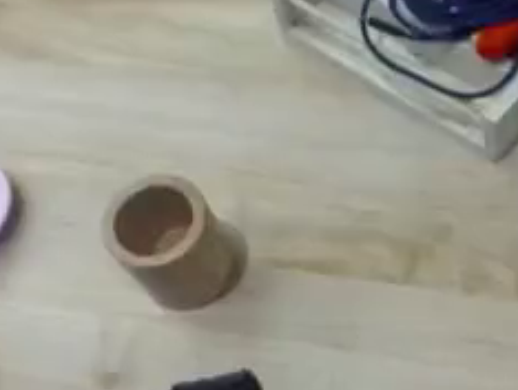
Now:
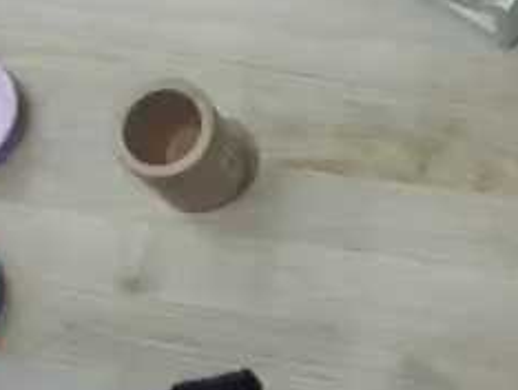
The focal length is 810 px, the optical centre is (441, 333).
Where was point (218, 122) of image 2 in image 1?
[209, 218]
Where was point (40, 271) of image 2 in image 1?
[16, 364]
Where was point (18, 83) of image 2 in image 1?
[14, 182]
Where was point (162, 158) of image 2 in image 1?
[151, 248]
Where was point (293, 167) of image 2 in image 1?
[281, 267]
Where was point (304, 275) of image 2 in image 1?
[287, 373]
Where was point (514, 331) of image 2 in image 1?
out of view
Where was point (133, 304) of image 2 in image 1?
out of view
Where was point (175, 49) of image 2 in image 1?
[173, 156]
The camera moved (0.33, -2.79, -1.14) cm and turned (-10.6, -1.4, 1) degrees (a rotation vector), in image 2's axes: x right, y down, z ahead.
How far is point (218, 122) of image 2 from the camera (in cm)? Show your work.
In image 1: (209, 218)
Lens distortion: small
Without the rotation = (209, 218) rotated by (10.6, 1.4, -1) degrees = (217, 65)
Disparity in y = 65 - 122 = -57 px
Pixels from centre = 65 - 333 = -268 px
Depth = (focal length * move down - pixels from centre * move ahead) / disparity = (810 * (-2.79) - (-268) * (-1.14)) / (-57) = (-2259.9 - 305.52) / (-57) = -2565.42 / (-57) = 45.0 cm
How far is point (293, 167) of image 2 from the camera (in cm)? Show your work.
In image 1: (281, 267)
Lens distortion: small
Without the rotation = (281, 267) rotated by (10.6, 1.4, -1) degrees = (294, 115)
Disparity in y = 115 - 167 = -52 px
Pixels from centre = 115 - 333 = -218 px
Depth = (focal length * move down - pixels from centre * move ahead) / disparity = (810 * (-2.79) - (-218) * (-1.14)) / (-52) = (-2259.9 - 248.52) / (-52) = -2508.42 / (-52) = 48.2 cm
